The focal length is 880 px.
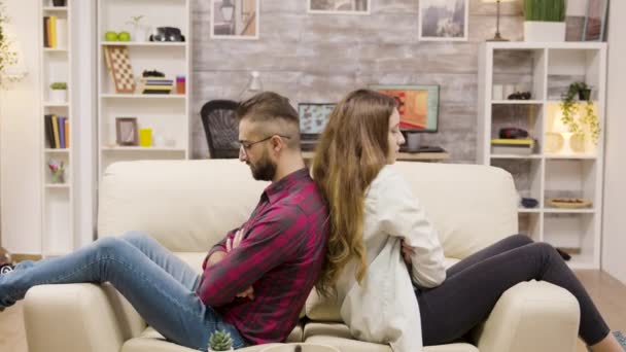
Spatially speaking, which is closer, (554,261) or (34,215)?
(554,261)

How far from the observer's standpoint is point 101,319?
2730mm

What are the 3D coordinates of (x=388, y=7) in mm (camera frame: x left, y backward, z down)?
(-604, -6996, -1343)

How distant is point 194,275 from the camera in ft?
10.1

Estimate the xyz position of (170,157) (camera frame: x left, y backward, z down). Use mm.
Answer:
(1158, -7121, -146)

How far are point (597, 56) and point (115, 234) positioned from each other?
445cm

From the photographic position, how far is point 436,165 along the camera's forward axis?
11.9 feet

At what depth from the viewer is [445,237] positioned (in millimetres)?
3438

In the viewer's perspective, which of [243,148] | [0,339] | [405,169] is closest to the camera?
[243,148]

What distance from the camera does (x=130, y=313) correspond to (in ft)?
9.87

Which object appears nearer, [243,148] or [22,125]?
[243,148]

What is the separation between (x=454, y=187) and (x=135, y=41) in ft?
13.0

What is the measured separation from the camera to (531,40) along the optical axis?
6.61 m

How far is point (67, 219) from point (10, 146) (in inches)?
28.5

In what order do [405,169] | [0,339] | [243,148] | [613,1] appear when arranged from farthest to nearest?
1. [613,1]
2. [0,339]
3. [405,169]
4. [243,148]

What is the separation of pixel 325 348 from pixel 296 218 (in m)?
0.43

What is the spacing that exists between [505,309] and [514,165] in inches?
175

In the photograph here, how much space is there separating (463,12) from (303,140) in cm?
164

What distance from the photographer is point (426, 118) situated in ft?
23.1

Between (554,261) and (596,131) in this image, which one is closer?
(554,261)

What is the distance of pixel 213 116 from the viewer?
653 centimetres

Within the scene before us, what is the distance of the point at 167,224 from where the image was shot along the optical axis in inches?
136

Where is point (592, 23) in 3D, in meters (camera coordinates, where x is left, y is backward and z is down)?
(-2.14, -6.71, -1.17)
